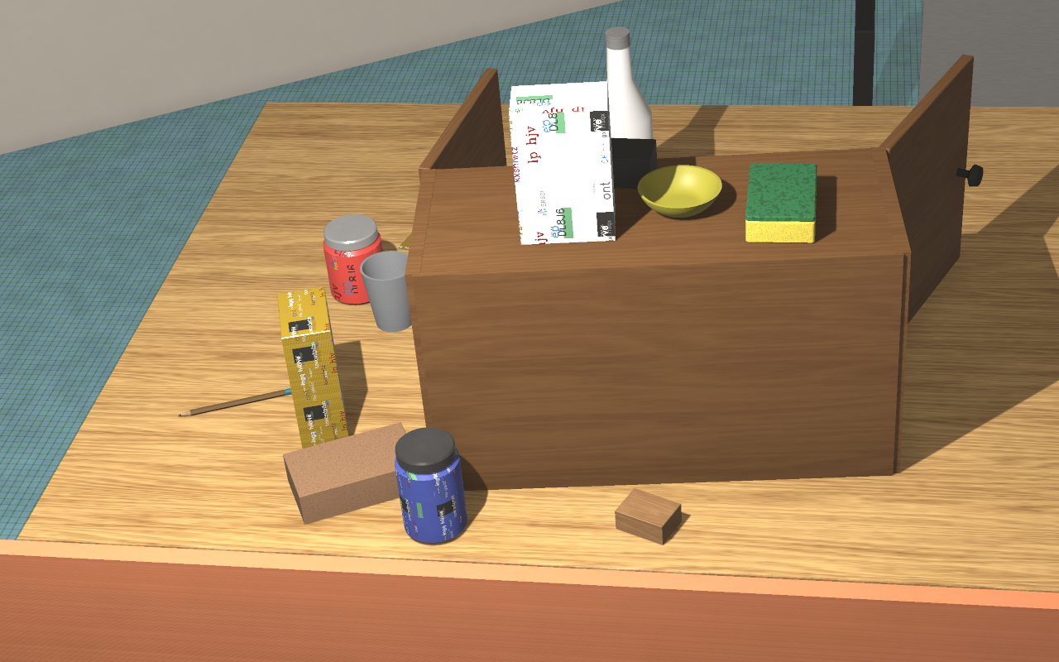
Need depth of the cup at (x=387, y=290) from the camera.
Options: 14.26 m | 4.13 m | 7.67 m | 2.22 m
2.22 m
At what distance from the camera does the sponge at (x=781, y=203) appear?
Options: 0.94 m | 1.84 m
1.84 m
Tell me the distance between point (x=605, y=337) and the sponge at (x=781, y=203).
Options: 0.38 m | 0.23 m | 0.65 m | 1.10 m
0.23 m
